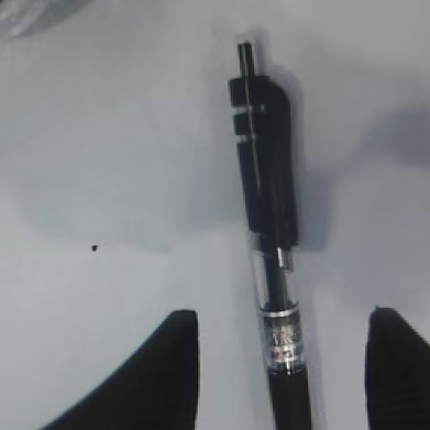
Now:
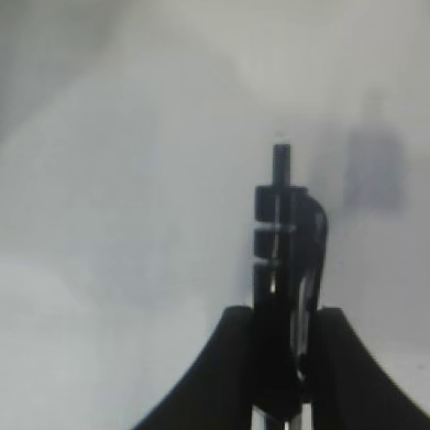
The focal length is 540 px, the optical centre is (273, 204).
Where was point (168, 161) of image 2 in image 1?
out of view
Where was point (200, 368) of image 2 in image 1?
on the gripper
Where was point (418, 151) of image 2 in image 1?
out of view
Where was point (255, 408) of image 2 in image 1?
on the gripper
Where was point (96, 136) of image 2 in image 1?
out of view
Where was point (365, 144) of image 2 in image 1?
out of view
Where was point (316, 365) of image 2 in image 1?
on the gripper
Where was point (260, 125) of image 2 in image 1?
out of view
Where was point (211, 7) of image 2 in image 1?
out of view
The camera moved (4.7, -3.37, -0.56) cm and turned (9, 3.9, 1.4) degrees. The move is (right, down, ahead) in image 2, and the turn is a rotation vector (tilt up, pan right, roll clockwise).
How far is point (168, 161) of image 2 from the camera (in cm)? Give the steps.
In image 1: out of view, so can't triangulate
Depth ≈ 16.3 cm
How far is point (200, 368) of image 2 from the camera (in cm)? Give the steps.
In image 1: it moves with the camera, so can't triangulate
Depth ≈ 9.1 cm
